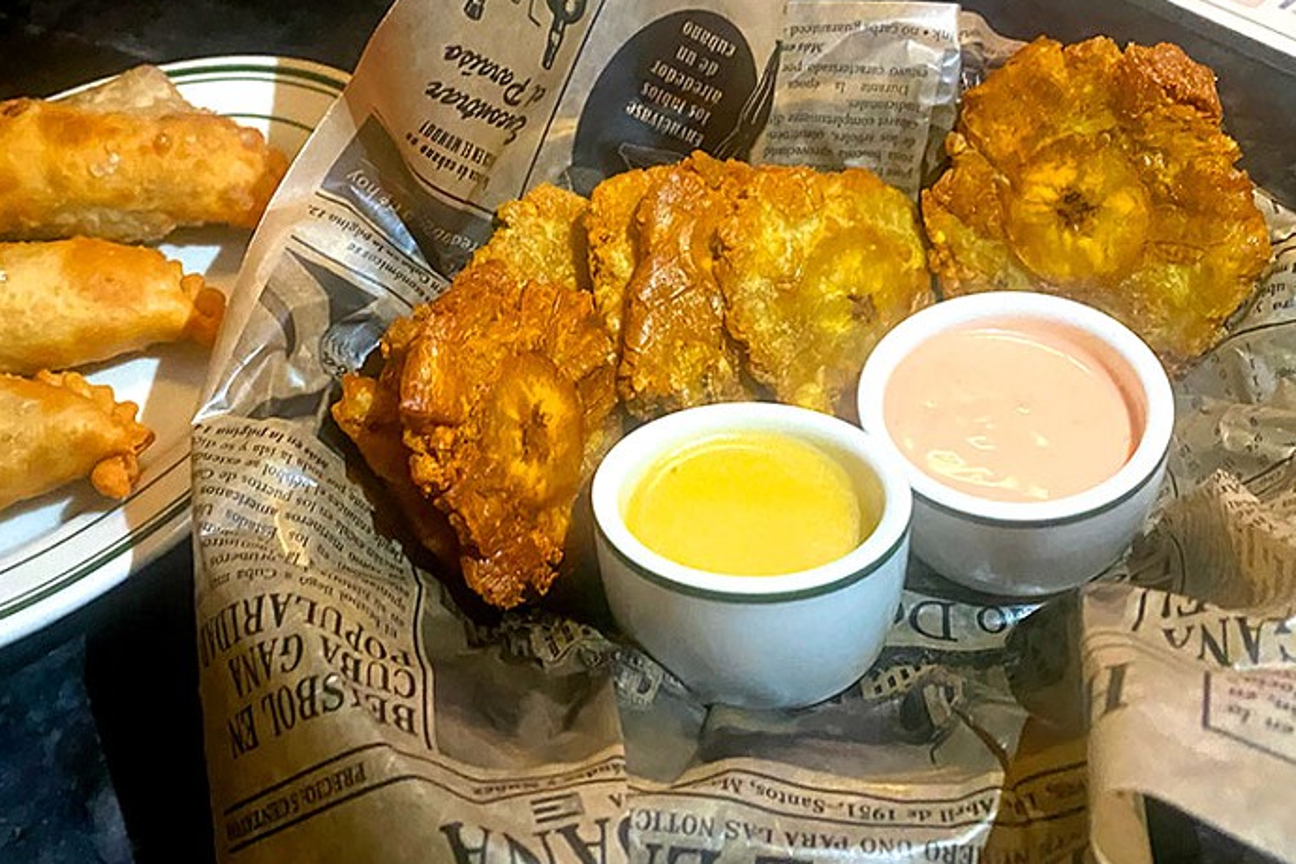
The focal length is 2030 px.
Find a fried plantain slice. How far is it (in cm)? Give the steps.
Position in the image: (504, 421)
Opposite edges: (496, 260), (508, 605)
Apparent size = √((508 − 496)² + (605 − 260)²) = 345 px
Physical size ≈ 7.3 cm
Depth = focal length × physical size / apparent size = 2030 × 7.3 / 345 = 43.0 cm
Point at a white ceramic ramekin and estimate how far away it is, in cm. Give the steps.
Position in the image: (1030, 524)
Opposite edges: (1011, 292), (1041, 596)
Apparent size = √((1041 − 1011)² + (596 − 292)²) = 305 px
Physical size ≈ 6.4 cm
Depth = focal length × physical size / apparent size = 2030 × 6.4 / 305 = 42.6 cm
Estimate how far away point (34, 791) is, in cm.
45.1
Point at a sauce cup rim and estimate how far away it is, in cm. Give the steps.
Position in the image: (750, 419)
Opposite edges: (592, 491), (911, 506)
Apparent size = √((911 − 592)² + (506 − 491)²) = 319 px
Physical size ≈ 6.6 cm
Depth = focal length × physical size / apparent size = 2030 × 6.6 / 319 = 42.0 cm
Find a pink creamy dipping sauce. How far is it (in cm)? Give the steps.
Position in the image: (1013, 410)
Opposite edges: (883, 397), (1142, 425)
Apparent size = √((1142 − 883)² + (425 − 397)²) = 261 px
Physical size ≈ 5.7 cm
Depth = focal length × physical size / apparent size = 2030 × 5.7 / 261 = 44.3 cm
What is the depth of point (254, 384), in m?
0.451
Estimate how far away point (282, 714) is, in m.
0.385
